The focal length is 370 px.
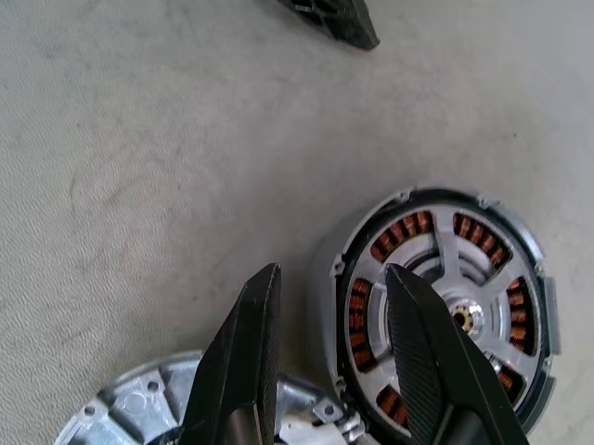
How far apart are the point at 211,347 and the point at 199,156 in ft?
0.273

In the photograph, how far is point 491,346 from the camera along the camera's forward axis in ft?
0.364

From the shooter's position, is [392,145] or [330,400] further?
[392,145]

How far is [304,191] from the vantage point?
14.5 cm

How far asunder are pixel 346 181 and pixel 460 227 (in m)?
0.052

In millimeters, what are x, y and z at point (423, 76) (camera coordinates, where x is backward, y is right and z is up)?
(-180, 65, 73)

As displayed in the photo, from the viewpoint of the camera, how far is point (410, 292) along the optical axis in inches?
3.23

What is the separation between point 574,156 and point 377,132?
13.2 cm

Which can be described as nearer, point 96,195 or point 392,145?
point 96,195

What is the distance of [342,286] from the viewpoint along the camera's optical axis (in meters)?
0.104

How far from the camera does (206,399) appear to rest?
6.1 cm

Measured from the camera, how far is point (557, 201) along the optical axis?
19.6 cm

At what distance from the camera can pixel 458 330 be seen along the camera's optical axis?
72 mm

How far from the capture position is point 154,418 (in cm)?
9.0

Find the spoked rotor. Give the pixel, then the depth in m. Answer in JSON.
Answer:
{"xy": [463, 286], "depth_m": 0.110}

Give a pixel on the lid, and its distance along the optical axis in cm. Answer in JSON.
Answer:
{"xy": [137, 403], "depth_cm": 8.9}

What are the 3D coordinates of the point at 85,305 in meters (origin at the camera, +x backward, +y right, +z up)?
(-0.114, -0.065, -0.026)

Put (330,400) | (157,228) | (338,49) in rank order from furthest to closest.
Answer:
(338,49)
(157,228)
(330,400)

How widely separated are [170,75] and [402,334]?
0.122m
